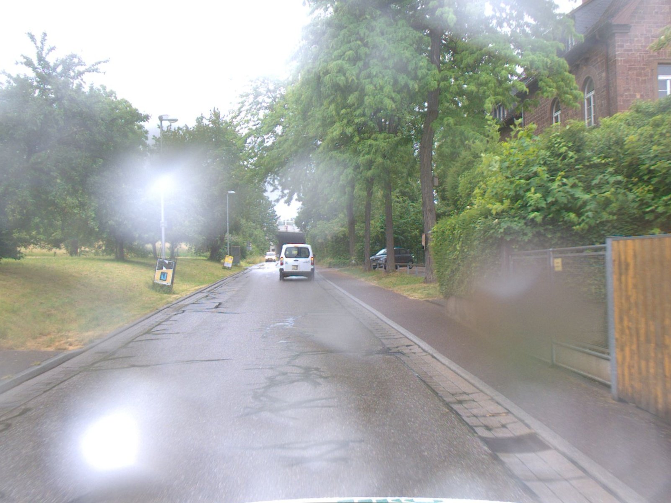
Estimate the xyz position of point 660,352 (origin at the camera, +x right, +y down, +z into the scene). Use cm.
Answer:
(288, 85, 593)

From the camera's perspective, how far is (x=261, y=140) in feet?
155

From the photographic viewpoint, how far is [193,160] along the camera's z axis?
62.5 metres

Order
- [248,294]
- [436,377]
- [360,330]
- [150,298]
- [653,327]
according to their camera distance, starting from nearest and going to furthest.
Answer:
[653,327], [436,377], [360,330], [150,298], [248,294]

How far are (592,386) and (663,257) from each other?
1999 millimetres

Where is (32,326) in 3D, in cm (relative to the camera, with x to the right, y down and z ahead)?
(-587, 138, 1332)

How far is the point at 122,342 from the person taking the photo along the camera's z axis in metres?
12.5

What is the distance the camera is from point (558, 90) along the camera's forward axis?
2048 centimetres

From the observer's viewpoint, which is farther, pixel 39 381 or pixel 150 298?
pixel 150 298

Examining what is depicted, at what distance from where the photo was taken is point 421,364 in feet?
30.2

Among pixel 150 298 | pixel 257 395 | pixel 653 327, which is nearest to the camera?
pixel 653 327

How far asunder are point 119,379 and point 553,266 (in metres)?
5.58

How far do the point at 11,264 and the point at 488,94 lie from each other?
15.2 m

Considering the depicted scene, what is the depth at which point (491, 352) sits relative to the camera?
9.76m

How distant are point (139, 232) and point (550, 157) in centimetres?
2545

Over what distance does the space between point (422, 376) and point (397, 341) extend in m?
3.39

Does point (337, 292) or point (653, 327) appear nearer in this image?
point (653, 327)

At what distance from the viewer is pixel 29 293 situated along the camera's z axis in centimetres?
1602

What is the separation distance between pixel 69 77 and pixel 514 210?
1178 centimetres

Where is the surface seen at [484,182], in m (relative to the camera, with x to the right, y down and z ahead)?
(2.59, -1.14, 11.69)

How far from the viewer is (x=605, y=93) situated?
28595 millimetres

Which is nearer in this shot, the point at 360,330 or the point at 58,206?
the point at 360,330

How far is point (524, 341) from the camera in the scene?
31.9 feet
